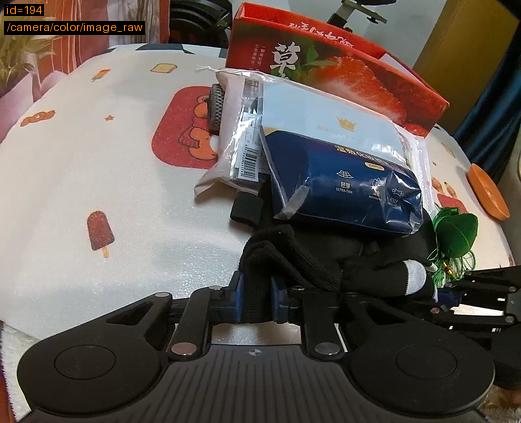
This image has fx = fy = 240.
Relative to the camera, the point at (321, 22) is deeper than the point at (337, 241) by fifteen centimetres.
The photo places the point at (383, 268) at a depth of fifteen centimetres.
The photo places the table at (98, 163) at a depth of twenty centimetres.
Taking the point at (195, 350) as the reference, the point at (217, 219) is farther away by fourteen centimetres.
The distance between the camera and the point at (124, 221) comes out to eighteen centimetres.
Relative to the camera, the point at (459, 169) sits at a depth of forty-one centimetres.
